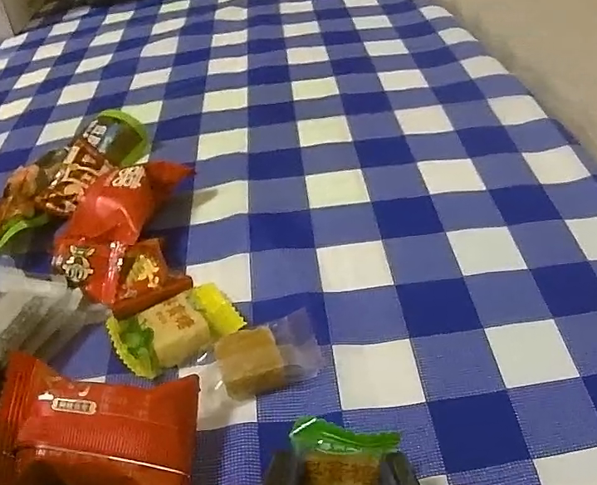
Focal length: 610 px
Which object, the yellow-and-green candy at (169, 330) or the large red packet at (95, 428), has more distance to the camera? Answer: the yellow-and-green candy
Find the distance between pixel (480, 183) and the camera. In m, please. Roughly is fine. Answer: 0.29 m
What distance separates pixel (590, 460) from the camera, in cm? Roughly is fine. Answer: 17 cm
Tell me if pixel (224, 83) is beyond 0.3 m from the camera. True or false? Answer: true
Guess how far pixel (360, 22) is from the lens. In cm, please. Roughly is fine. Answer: 47 cm
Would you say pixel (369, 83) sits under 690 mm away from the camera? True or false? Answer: true
